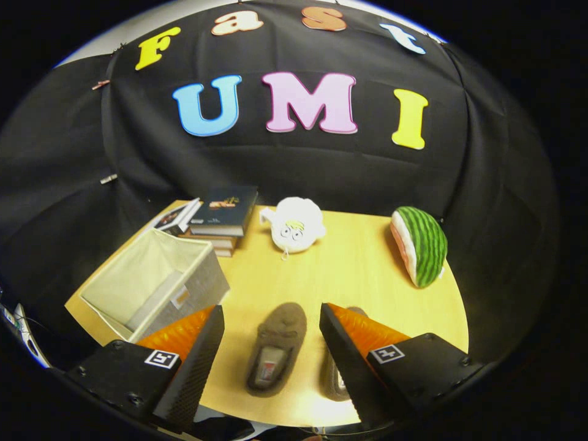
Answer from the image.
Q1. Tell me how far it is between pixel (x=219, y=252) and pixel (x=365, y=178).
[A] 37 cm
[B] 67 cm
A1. [B] 67 cm

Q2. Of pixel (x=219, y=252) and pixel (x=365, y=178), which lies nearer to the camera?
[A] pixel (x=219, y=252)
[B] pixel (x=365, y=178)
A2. [A] pixel (x=219, y=252)

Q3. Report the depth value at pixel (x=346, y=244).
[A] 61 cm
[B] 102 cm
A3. [A] 61 cm

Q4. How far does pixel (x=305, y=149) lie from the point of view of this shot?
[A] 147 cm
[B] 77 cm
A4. [B] 77 cm

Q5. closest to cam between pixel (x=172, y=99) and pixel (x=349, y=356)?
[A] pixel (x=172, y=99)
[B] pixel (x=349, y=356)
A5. [B] pixel (x=349, y=356)

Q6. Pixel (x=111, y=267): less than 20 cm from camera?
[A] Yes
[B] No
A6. [B] No

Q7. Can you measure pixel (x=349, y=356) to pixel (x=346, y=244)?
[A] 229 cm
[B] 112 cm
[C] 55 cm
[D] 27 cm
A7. [C] 55 cm

